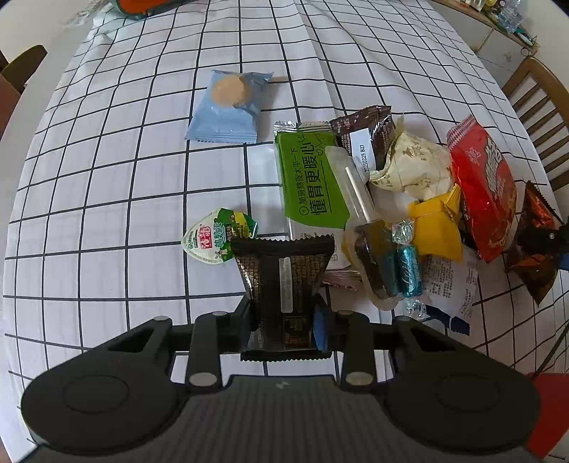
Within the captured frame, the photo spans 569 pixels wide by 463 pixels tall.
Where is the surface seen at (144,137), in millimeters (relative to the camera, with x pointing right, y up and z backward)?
(-120, 88, -202)

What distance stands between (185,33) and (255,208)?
27.1 centimetres

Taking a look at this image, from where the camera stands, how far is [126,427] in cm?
3.8

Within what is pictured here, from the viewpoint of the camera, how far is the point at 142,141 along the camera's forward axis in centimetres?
20.0

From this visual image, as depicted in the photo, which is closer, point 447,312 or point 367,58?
point 447,312

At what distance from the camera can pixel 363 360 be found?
0.07m

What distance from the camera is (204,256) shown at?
0.17m

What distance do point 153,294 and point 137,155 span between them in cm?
11.8

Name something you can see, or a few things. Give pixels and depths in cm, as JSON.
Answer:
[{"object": "green packet", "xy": [308, 179], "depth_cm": 17.6}, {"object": "small heart-shaped cup lid", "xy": [218, 237], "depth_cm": 16.6}, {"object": "dark brown packet", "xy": [366, 134], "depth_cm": 17.7}]

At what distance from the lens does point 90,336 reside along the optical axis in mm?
153

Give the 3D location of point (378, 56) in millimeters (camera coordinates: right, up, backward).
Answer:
(121, 224, -259)

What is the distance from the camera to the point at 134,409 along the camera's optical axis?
44 millimetres

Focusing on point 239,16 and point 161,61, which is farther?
point 239,16

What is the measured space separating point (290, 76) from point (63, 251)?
0.27 meters

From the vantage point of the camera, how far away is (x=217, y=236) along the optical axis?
0.545 feet

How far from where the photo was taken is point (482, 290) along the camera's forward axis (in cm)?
18.4

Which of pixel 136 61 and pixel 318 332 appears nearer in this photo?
pixel 318 332

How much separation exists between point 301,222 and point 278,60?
19.2cm
